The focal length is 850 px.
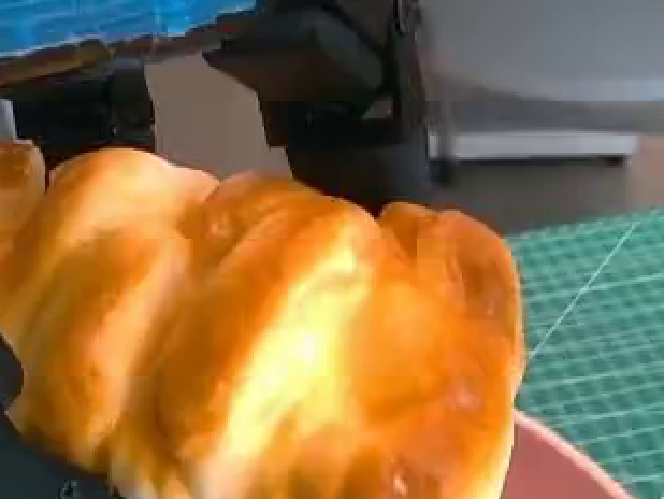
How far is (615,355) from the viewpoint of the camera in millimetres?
378

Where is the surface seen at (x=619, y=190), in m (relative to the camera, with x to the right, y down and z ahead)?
(0.501, -0.106, 1.524)

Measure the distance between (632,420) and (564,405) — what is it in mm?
26

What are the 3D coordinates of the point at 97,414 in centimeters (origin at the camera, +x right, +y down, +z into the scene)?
(-3.0, 2.1, 10.7)

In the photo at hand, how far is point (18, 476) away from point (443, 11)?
37.84 inches

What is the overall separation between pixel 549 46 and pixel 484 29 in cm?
7.7

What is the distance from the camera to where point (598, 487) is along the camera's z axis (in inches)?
8.91

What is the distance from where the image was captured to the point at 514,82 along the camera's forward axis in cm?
103.1

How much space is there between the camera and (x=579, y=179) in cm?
156.1

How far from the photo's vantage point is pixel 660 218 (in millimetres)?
446

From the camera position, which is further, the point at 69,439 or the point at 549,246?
the point at 549,246

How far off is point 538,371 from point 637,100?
2.451ft

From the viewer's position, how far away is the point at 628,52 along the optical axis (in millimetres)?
987

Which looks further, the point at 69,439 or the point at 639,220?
the point at 639,220

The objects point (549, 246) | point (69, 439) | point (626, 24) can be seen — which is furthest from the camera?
point (626, 24)

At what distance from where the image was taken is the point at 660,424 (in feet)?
1.148

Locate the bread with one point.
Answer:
[254, 377]

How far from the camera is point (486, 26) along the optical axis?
991mm
